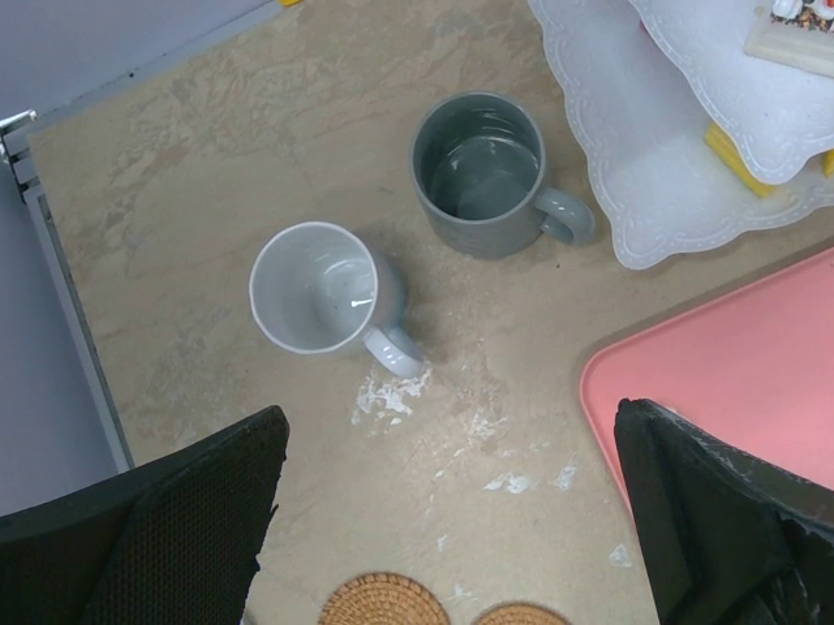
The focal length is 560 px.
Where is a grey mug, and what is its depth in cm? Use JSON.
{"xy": [490, 201], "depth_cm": 43.8}
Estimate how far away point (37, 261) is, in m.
0.51
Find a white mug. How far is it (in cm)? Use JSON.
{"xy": [325, 283], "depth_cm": 44.4}
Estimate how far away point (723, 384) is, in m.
0.41
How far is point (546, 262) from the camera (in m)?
0.43
